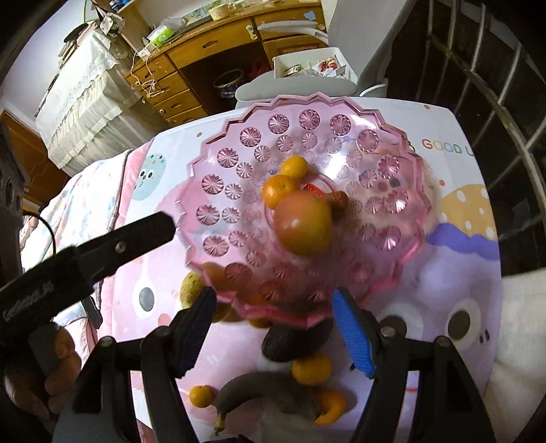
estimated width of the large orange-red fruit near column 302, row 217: 5.5 cm
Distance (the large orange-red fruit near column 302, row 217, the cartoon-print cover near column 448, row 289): 20.3 cm
